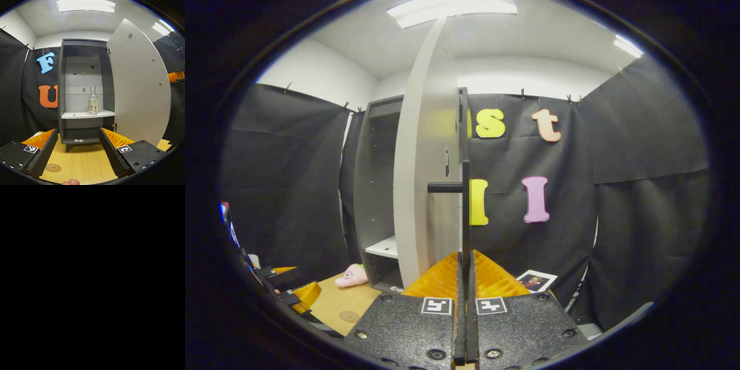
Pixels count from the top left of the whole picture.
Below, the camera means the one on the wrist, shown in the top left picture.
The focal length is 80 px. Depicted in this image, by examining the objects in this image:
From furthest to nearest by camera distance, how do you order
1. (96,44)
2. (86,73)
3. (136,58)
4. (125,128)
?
(86,73) > (96,44) > (125,128) > (136,58)

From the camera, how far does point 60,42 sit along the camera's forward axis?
1198mm

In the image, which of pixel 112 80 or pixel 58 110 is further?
pixel 112 80

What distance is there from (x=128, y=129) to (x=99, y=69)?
0.623 meters

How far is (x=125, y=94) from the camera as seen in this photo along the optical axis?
0.418m

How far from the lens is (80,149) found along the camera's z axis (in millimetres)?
474

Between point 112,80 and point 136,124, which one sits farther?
point 112,80

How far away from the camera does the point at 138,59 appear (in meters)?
0.295

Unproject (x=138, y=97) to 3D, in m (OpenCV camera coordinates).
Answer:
(0.205, 0.023, 0.325)

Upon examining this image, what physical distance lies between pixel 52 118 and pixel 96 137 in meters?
0.603

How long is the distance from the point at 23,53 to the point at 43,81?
0.560 meters

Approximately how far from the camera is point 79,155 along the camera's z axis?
39.4 cm

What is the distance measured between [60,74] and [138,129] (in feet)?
1.661

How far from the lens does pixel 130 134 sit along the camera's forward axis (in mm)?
340

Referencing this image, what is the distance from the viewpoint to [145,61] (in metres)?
0.255

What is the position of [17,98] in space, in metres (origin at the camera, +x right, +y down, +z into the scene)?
(-0.832, 0.075, 0.635)

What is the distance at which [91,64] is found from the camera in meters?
0.737
